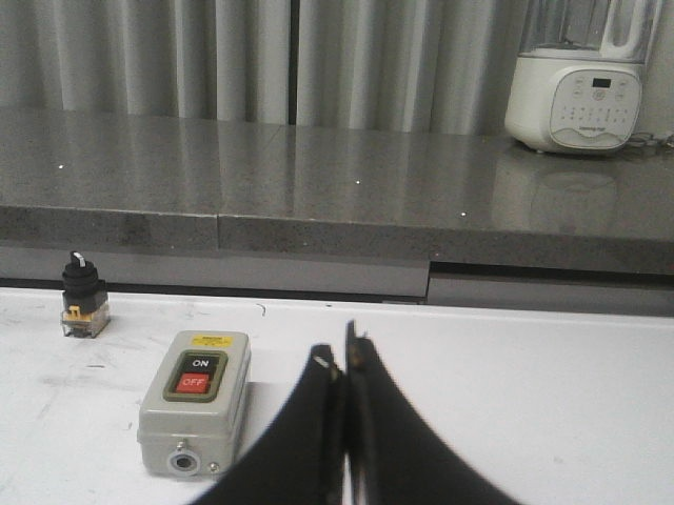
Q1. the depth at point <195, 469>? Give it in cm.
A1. 32.5

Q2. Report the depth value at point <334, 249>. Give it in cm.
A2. 52.9

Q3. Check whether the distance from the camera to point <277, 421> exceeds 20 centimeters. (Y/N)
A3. N

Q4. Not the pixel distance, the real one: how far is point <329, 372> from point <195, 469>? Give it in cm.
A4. 27.0

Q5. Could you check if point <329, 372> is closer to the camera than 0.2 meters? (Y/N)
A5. Y

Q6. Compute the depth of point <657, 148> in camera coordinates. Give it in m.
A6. 1.050

